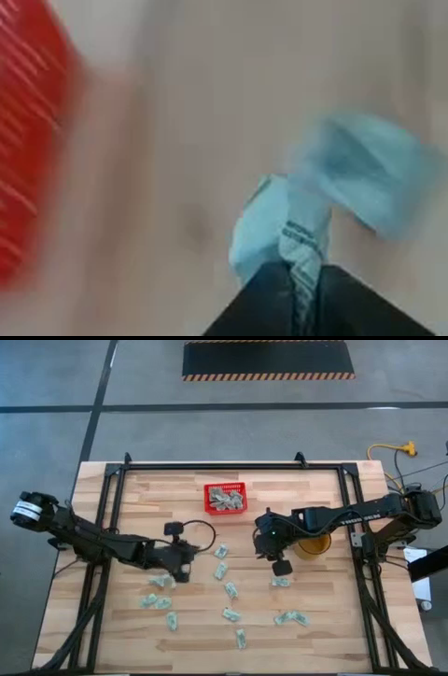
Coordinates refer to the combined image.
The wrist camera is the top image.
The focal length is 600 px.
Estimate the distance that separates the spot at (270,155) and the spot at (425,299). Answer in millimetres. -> 80
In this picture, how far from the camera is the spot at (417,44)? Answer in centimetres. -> 22.1
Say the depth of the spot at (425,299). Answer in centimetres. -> 17.6
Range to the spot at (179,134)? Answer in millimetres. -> 253
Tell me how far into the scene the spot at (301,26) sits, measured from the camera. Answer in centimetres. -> 25.1
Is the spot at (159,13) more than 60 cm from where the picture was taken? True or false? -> False
